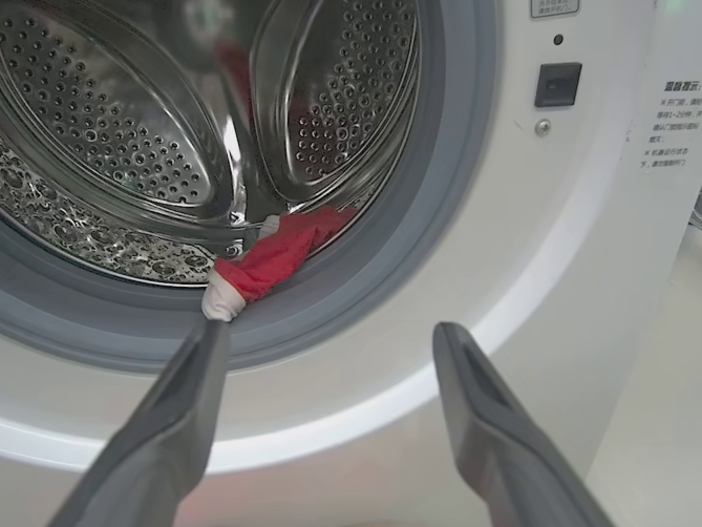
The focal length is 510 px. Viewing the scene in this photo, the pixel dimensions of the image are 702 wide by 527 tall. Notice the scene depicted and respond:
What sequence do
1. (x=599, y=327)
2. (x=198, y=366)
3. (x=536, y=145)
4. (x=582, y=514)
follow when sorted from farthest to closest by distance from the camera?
(x=599, y=327)
(x=536, y=145)
(x=198, y=366)
(x=582, y=514)

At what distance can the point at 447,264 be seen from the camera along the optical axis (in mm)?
314

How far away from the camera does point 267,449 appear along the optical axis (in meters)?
0.355

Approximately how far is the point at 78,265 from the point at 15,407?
0.327ft

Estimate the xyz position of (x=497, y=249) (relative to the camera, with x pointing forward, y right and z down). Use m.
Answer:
(0.313, 0.088, -0.007)

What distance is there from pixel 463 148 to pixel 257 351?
0.174 meters

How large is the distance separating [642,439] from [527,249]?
487mm

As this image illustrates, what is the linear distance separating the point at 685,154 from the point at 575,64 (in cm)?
8.2

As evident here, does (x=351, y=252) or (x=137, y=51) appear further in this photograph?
(x=137, y=51)

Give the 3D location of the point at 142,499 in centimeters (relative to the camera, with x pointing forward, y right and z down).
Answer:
(6.7, -2.8, 3.2)

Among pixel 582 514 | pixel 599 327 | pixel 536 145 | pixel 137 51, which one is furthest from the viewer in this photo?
pixel 137 51

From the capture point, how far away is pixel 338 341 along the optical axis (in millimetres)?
332

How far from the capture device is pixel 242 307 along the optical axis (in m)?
0.344

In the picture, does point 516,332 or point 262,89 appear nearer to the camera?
point 516,332

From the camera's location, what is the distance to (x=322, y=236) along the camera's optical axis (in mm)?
372

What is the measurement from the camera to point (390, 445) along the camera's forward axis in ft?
1.192

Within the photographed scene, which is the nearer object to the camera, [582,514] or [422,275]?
[582,514]

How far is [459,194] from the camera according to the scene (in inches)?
11.35

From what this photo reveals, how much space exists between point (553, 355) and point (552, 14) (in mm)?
207

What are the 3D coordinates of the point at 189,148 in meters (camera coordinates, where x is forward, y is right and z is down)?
(0.596, -0.186, -0.130)

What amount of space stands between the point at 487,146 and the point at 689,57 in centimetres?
10.2

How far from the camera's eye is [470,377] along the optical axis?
87 millimetres

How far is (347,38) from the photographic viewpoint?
57.3 centimetres
